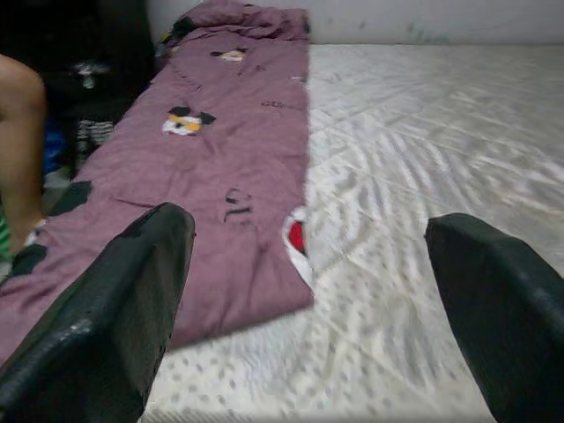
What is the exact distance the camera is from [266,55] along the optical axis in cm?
113.6

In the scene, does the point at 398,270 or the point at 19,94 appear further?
the point at 19,94

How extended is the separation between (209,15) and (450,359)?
4.259 feet

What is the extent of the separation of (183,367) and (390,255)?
11.74 inches

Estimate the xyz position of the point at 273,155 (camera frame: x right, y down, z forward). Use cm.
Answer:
(-1.7, -9.4, 65.3)

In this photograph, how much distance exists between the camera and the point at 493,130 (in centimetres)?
79.4

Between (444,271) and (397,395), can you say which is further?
(397,395)

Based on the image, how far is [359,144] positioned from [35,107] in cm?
77.4

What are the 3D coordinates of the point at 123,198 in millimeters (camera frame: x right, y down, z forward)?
(-254, -14, 575)

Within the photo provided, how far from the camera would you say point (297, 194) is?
564mm

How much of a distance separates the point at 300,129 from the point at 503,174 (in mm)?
393

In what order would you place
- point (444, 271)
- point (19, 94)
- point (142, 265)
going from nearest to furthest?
point (142, 265), point (444, 271), point (19, 94)

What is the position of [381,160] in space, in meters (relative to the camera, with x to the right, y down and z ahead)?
(0.189, -0.089, 0.694)

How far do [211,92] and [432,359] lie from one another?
775mm

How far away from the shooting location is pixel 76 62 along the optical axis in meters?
1.081

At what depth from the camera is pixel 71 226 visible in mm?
519

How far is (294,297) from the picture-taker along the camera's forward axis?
1.379ft

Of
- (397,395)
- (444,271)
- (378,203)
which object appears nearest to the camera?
(444,271)

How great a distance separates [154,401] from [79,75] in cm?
109.7

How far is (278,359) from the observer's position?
1.235 feet

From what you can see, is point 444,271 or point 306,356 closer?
point 444,271

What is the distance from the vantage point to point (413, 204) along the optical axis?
587 millimetres

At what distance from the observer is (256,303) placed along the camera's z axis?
0.402 meters
